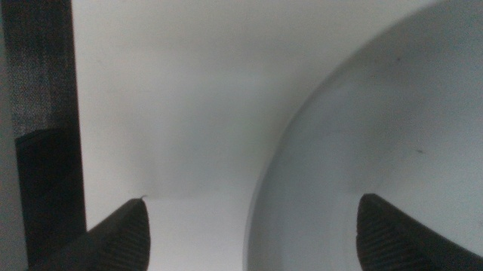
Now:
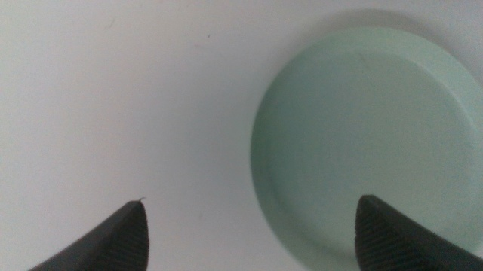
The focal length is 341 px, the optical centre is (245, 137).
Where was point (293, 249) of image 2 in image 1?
out of view
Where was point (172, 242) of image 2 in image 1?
out of view
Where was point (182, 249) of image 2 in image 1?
out of view
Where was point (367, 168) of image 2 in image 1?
out of view
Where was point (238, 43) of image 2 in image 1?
out of view
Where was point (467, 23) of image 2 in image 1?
out of view
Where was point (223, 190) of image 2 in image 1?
out of view
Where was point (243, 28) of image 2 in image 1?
out of view
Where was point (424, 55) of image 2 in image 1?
out of view
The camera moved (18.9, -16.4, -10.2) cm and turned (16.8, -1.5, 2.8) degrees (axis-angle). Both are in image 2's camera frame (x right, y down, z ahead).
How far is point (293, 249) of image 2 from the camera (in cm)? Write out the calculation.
Same point in image 1: out of view, so can't triangulate
Depth by eye ≈ 25.1 cm
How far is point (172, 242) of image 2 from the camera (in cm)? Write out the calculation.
Same point in image 1: out of view, so can't triangulate
Depth by eye ≈ 24.8 cm
